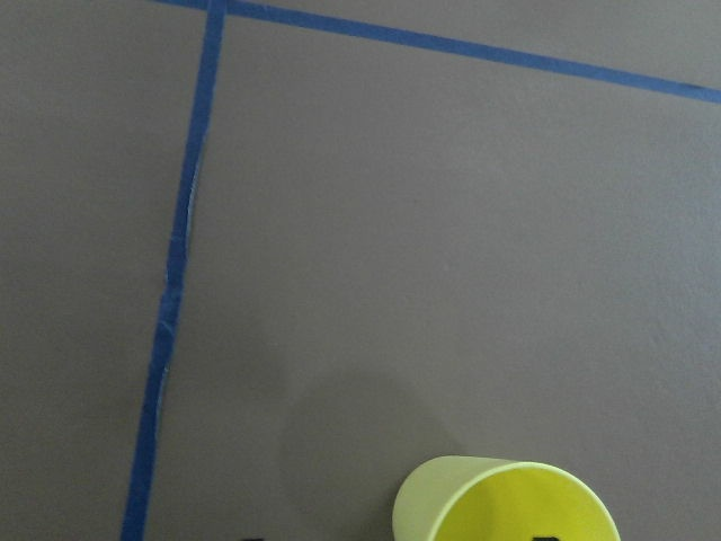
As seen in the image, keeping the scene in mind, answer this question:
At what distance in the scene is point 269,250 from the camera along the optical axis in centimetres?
26.9

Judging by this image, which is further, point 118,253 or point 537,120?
point 537,120

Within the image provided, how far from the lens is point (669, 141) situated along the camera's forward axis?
0.326 m

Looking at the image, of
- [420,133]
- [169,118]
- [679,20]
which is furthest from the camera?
[679,20]

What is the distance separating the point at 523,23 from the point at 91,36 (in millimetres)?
248

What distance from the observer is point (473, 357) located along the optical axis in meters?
0.279

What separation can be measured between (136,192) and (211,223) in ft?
0.129

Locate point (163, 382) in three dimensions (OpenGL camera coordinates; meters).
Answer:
(-0.093, -0.052, -0.248)

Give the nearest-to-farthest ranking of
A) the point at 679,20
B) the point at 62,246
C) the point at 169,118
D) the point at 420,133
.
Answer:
the point at 62,246 → the point at 169,118 → the point at 420,133 → the point at 679,20

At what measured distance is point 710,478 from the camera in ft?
0.953

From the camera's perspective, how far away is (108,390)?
243mm

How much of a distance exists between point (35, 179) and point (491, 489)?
27.0cm

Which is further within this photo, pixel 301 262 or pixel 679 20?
pixel 679 20

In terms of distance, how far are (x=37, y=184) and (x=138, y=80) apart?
0.073 meters

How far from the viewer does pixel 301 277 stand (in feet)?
0.885

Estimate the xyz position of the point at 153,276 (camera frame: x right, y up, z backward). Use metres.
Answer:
(-0.101, -0.001, -0.256)

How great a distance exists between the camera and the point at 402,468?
0.859ft

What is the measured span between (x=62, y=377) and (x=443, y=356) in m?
0.184

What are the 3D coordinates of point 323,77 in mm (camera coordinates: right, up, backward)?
(-21, 109, -292)

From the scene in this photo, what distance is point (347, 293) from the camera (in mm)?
273

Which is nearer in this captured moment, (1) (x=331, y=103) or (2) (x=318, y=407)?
(2) (x=318, y=407)

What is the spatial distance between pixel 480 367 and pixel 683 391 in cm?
12.2

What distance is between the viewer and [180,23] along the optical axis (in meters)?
0.283
